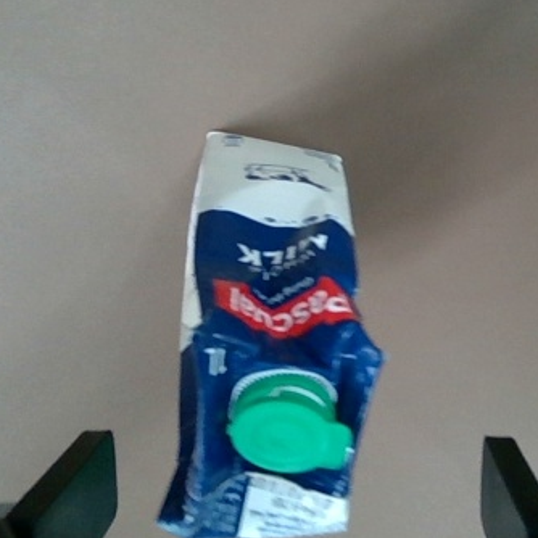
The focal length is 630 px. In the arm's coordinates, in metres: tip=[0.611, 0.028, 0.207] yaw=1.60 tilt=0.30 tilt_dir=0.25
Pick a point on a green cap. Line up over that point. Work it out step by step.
Green cap: pixel (285, 430)
Spot straight below the gripper: (303, 417)
Error right in the image ≈ -0.005 m
Error up in the image ≈ -0.005 m
Image right, in the arm's axes = (cos(yaw), sin(yaw)) = (cos(1.60), sin(1.60)) = (-0.029, 1.000)
Image up, in the arm's axes = (-sin(yaw), cos(yaw)) = (-1.000, -0.029)
Move = error right × image right + error up × image up = -0.005 × (-0.029, 1.000) + (-0.005) × (-1.000, -0.029) = (0.005, -0.005) m
Goal = tip + move = (0.611, 0.028) + (0.005, -0.005) = (0.616, 0.023) m
Length of the move = √(0.005² + (-0.005)²) = 0.007 m
Already lined up (within 0.02 m)? 0.007 < 0.02, so yes
